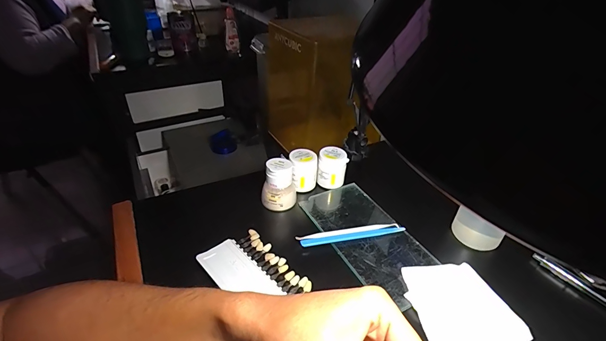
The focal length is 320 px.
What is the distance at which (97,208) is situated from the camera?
1.501 metres

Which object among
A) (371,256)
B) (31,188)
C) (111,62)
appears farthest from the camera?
(31,188)

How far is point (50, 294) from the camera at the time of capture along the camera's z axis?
26.1 cm

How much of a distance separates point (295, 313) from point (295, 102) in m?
0.960

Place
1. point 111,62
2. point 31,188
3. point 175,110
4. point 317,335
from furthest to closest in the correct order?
point 31,188 → point 175,110 → point 111,62 → point 317,335

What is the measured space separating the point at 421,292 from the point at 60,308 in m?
0.334

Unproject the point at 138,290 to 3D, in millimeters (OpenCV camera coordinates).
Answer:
(-132, 97, 258)

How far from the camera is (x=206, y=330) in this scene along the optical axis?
8.89 inches

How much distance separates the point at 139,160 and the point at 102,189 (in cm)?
59.2

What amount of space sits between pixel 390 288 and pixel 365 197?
0.505 ft

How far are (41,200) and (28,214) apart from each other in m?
0.104

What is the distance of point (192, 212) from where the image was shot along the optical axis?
1.615ft

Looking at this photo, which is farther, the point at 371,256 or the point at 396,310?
the point at 371,256

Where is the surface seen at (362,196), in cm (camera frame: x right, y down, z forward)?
(8.9, 3.9, 48.3)

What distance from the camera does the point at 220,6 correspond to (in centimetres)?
116.6

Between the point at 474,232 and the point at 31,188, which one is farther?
the point at 31,188

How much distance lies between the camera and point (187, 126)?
107.4cm

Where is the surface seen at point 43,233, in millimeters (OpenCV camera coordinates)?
(-1222, 296, 1509)

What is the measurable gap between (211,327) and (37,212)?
1664mm

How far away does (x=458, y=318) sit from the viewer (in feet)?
1.085

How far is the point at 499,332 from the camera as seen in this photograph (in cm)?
31.7

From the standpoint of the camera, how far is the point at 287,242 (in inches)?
18.52

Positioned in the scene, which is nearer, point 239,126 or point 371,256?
point 371,256
